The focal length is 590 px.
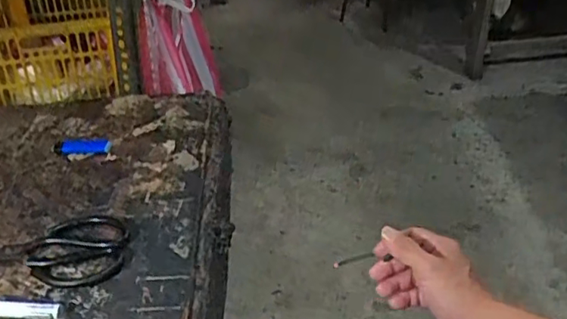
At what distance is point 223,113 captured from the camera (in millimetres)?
944

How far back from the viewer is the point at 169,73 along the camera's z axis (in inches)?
41.34

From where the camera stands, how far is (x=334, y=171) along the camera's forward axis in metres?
2.020

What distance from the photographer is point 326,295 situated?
5.295 ft

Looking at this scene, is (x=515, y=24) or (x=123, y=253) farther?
(x=515, y=24)

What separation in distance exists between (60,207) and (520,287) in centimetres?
127.6

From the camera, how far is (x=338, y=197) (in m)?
1.938

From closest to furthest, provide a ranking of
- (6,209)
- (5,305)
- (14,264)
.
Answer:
(5,305) → (14,264) → (6,209)

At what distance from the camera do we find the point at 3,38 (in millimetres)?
980

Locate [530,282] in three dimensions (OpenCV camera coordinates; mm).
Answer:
(638, 319, 1606)

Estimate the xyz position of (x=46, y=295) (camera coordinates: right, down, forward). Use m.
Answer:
(-0.245, 0.141, 0.603)

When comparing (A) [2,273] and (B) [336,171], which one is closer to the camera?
(A) [2,273]

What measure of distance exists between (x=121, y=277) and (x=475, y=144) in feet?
5.587

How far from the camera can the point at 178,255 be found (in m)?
0.640

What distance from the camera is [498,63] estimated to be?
2250 mm

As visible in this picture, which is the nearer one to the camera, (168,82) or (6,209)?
(6,209)

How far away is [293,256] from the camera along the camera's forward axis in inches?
70.33

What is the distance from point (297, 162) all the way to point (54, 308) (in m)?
1.502

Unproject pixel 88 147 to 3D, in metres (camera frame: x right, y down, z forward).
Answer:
(-0.273, -0.017, 0.817)

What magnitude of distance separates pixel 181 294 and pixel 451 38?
205.3 centimetres

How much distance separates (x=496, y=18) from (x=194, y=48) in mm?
1245

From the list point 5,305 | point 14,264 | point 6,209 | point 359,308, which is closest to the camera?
point 5,305

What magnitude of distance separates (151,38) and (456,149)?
4.485ft
